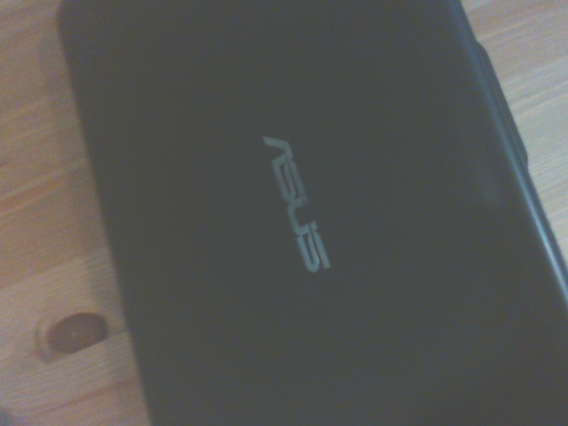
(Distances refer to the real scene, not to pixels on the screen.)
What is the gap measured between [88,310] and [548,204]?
24.9 centimetres

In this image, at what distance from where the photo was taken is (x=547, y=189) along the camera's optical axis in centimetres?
29.0

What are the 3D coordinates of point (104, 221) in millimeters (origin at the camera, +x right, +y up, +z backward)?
(-93, -1, -285)

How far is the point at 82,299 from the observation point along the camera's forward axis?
0.924ft

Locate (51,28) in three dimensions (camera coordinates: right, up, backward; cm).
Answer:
(-12.9, 10.7, -30.3)

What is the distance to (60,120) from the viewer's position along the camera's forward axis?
0.968 ft

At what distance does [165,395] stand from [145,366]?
1.8cm

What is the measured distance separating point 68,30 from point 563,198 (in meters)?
0.280

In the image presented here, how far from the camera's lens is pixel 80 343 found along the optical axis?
27.9 centimetres

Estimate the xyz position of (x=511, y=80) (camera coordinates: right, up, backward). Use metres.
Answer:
(0.126, 0.077, -0.298)

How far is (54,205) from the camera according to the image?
28.8cm

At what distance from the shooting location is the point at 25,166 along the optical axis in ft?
0.953

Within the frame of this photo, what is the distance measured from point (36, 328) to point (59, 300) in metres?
0.018

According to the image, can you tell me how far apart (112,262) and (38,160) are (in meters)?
0.069

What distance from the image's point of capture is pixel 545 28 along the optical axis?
11.89 inches

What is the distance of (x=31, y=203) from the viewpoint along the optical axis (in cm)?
28.8

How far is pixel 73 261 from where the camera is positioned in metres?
0.284

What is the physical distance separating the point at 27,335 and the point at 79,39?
0.518 ft
